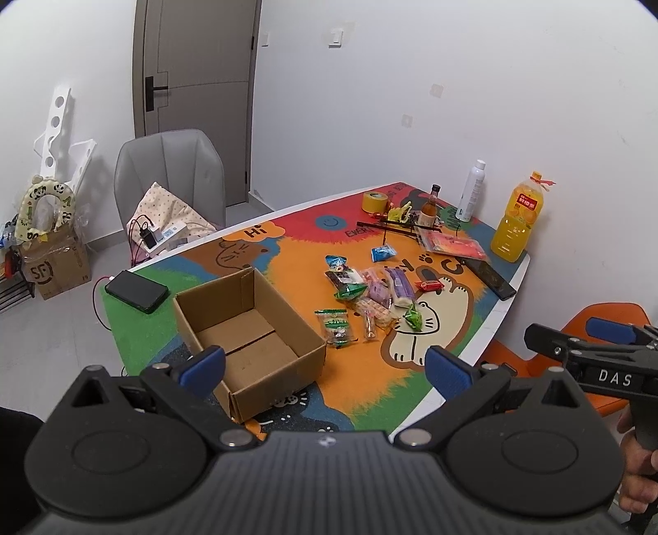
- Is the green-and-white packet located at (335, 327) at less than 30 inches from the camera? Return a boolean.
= True
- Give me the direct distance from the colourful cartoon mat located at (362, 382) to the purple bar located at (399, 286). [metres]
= 0.246
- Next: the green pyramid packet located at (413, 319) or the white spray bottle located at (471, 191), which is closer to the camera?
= green pyramid packet
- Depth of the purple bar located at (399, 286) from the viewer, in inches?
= 25.7
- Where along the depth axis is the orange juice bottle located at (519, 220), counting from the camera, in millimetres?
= 786
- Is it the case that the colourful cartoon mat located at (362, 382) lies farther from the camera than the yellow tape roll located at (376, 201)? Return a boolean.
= False
